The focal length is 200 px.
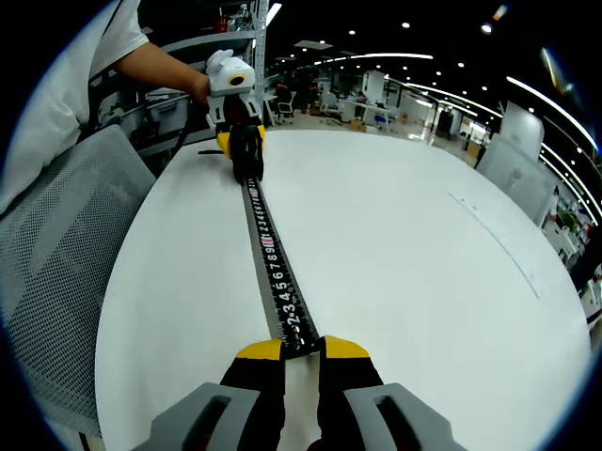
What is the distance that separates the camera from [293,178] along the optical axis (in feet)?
1.036

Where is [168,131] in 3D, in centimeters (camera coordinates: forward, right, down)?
(91.9, -86.8, -68.7)

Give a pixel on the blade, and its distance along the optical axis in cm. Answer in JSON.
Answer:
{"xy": [275, 283], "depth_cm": 15.2}

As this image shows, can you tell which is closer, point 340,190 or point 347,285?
point 347,285

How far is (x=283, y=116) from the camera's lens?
4.158 m

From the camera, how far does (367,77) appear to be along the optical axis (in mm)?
3839

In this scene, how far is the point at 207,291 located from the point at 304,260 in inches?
3.54

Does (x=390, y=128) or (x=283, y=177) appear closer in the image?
(x=283, y=177)

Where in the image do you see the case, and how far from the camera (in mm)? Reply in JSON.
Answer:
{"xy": [246, 156], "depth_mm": 271}

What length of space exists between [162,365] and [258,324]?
0.084m

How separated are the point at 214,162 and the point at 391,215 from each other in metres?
0.357

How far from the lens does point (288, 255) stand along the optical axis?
187mm

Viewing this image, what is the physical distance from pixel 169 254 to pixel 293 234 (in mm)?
135

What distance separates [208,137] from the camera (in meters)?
0.929

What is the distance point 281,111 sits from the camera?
413.6 cm

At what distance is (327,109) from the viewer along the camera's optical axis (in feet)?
14.151

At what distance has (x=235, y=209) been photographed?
0.240m

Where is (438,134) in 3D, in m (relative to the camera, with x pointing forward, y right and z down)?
(4.111, 3.794, -2.919)

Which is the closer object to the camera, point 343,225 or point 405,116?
point 343,225
